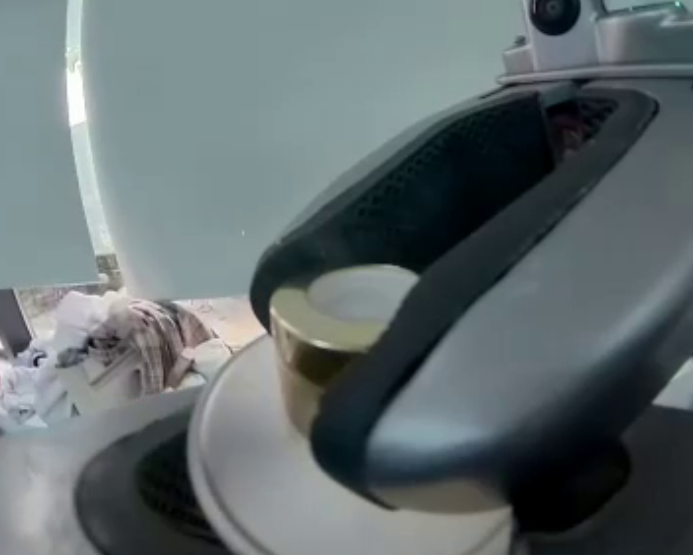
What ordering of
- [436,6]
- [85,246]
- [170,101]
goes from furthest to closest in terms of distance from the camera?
[85,246]
[170,101]
[436,6]

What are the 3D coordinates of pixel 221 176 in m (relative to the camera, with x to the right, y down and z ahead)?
(-0.258, -0.202, 0.559)

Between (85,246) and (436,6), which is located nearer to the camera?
(436,6)

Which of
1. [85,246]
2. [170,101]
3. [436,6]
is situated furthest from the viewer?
[85,246]

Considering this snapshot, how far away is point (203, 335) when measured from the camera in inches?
26.47

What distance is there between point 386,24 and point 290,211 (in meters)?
0.425

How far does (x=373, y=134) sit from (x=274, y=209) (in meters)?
0.248

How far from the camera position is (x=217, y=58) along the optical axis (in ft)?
1.549

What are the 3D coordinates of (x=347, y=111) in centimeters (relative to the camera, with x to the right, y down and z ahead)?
(0.0, -31.9, 51.5)

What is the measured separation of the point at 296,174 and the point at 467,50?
1.434ft

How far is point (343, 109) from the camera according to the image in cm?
51.4

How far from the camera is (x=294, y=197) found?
571 mm

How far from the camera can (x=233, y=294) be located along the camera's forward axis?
0.650 metres

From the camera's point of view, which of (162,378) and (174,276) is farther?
(174,276)

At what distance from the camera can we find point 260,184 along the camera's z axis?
0.563 metres

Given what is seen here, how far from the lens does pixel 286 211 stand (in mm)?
580

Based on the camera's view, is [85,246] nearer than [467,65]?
No

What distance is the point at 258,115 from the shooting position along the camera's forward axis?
0.516 metres

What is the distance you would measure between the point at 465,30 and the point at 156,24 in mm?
663

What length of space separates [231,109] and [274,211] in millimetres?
227

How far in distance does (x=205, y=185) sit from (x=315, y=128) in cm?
25.8

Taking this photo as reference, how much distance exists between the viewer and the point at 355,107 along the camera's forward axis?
20.18 inches

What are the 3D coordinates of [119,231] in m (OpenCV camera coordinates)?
(-0.545, -0.095, 0.609)
